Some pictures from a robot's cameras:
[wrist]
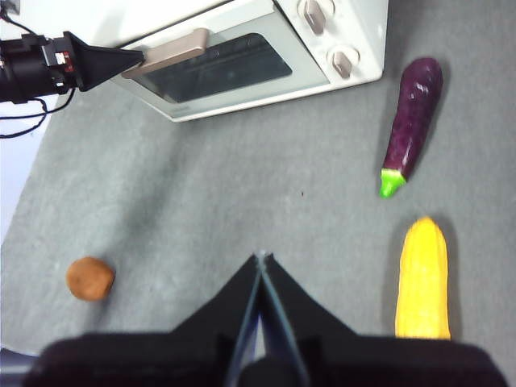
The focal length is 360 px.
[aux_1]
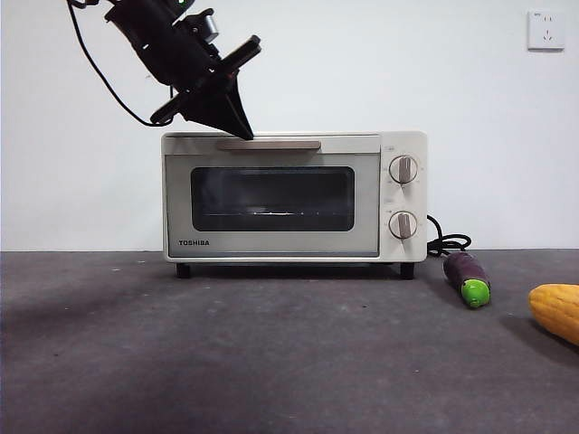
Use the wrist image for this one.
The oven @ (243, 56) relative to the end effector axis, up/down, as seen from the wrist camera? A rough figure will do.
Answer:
67 millimeters up
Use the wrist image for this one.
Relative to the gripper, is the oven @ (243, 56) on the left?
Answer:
Yes
